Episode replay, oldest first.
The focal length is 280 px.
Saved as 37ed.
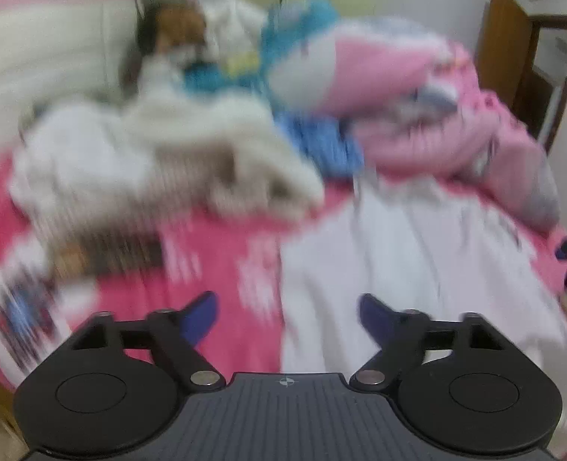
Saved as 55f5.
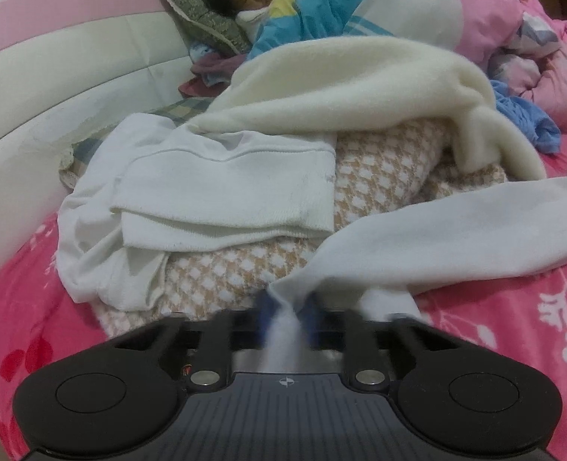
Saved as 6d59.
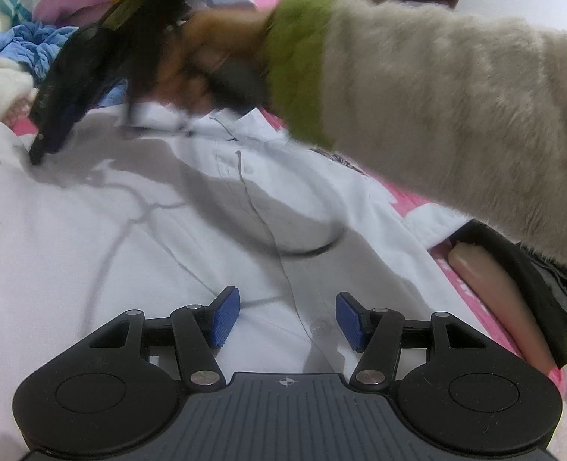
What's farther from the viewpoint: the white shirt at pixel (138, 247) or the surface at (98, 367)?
the white shirt at pixel (138, 247)
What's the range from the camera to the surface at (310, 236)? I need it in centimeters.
22.4 cm
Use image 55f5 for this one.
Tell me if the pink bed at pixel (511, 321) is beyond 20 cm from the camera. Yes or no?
no
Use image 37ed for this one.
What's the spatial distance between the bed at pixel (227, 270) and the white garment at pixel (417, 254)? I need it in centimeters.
27.2 cm
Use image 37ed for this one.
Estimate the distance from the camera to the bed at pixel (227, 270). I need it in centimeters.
30.9 cm
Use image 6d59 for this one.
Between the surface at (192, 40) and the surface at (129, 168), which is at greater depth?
the surface at (129, 168)
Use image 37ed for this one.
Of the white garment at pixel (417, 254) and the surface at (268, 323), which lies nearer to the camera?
the surface at (268, 323)
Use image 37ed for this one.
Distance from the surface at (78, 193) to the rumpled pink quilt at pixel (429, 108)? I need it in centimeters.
72.8 cm
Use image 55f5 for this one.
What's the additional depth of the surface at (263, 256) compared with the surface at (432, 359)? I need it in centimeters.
9.4 cm
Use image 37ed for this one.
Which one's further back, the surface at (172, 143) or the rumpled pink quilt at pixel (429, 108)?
the rumpled pink quilt at pixel (429, 108)
